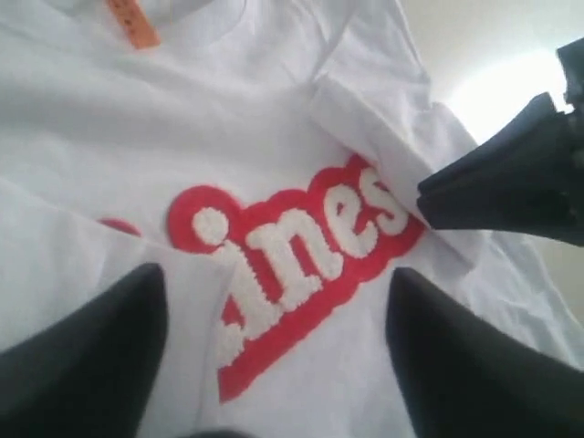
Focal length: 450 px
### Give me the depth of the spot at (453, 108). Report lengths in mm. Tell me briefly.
395 millimeters, roughly.

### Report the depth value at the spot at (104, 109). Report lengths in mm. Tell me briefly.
The spot at (104, 109) sits about 197 millimeters away.

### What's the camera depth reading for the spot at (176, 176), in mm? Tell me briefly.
Looks like 208 millimeters.

